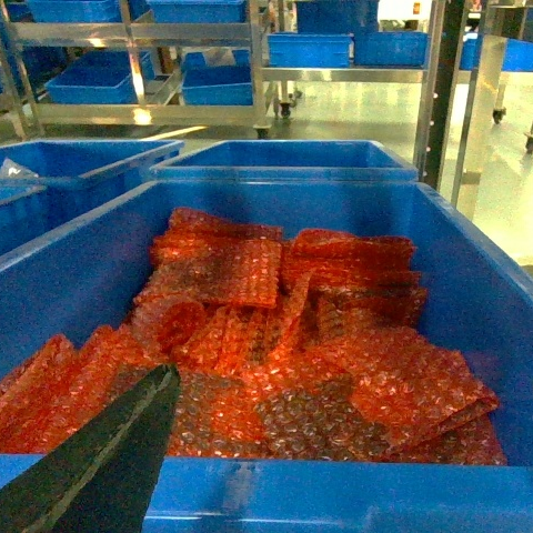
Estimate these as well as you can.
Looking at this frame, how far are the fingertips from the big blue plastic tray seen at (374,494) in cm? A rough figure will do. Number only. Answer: 5
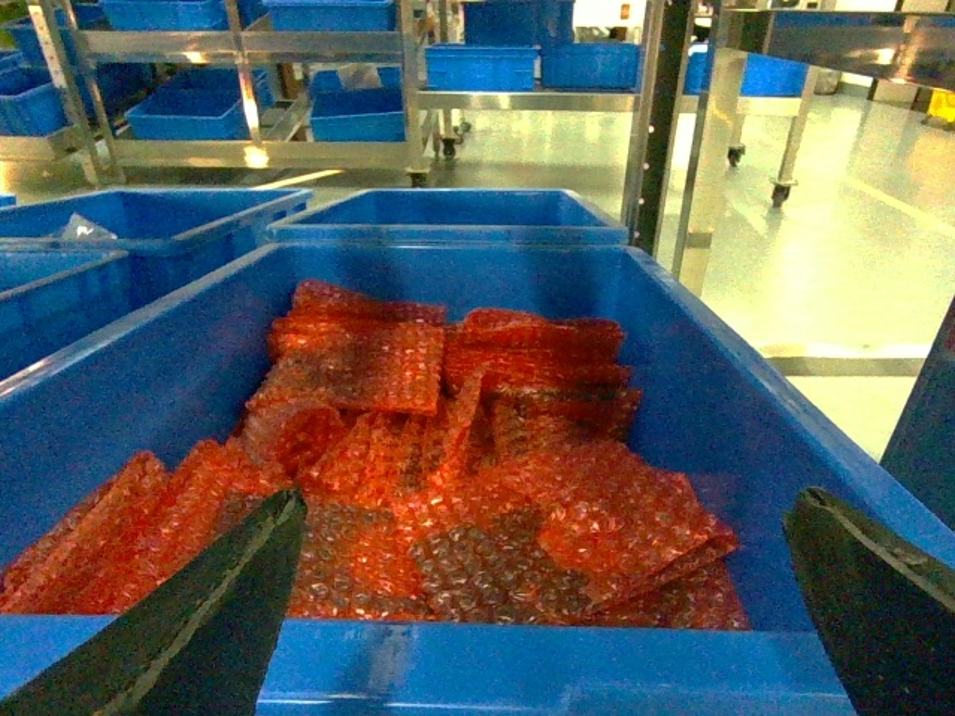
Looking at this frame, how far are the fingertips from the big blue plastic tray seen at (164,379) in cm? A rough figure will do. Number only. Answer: 33
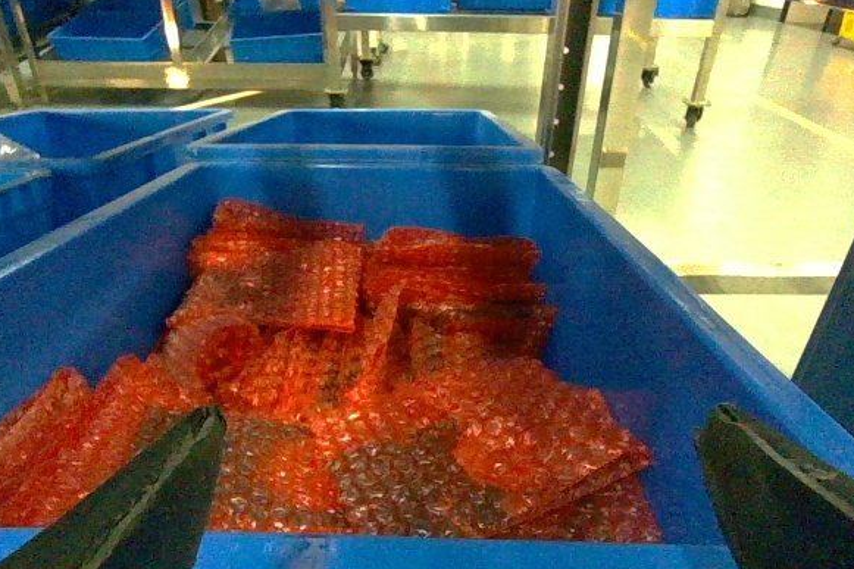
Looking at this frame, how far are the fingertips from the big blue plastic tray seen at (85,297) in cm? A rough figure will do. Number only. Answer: 33
